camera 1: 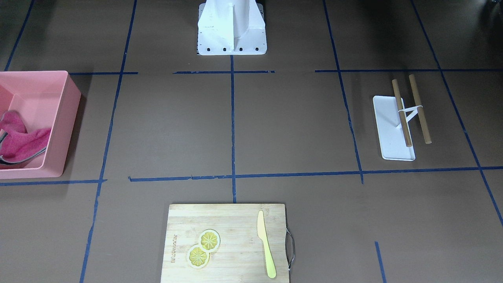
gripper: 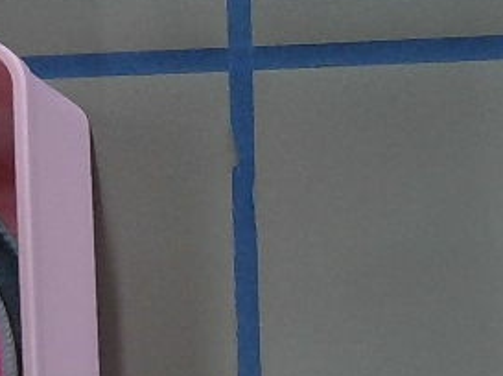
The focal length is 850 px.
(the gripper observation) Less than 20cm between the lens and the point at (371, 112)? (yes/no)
No
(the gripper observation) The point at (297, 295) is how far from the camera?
36.2cm
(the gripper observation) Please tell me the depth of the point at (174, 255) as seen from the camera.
36.7cm
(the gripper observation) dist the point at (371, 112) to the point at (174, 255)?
10.4cm
